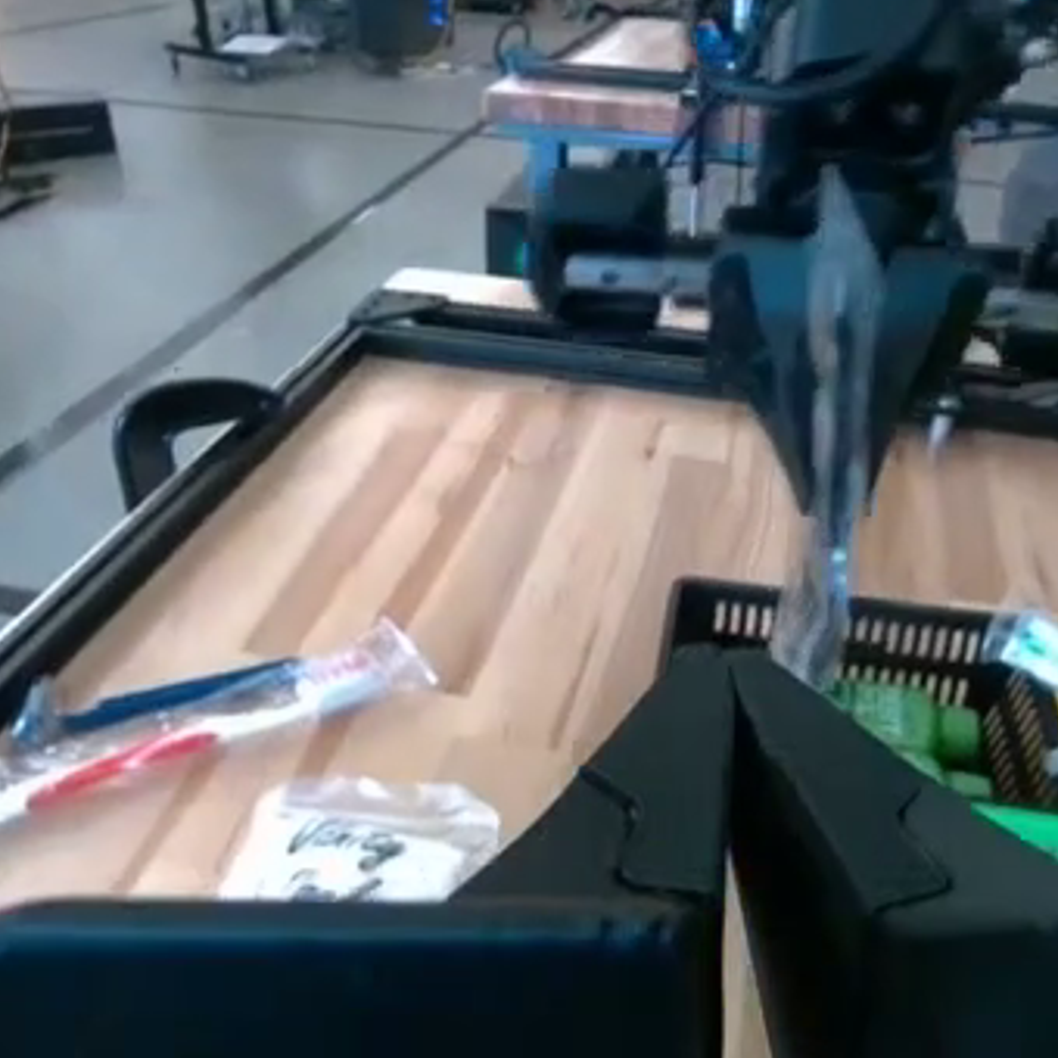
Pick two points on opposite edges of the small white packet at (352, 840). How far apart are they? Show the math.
Actual span: about 9.3 cm
Opposite edges: (244, 840), (496, 840)
Span in the image = 496 - 244 = 252 px
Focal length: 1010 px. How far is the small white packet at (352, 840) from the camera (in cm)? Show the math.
Distance = focal length * actual span / span in the image = 1010 * 9.3 / 252 = 37.3 cm
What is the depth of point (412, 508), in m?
0.583
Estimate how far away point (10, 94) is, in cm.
409.9
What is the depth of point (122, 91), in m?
4.972
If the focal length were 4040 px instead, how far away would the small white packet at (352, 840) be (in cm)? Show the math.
Distance = focal length * actual span / span in the image = 4040 * 9.3 / 252 = 149.1 cm
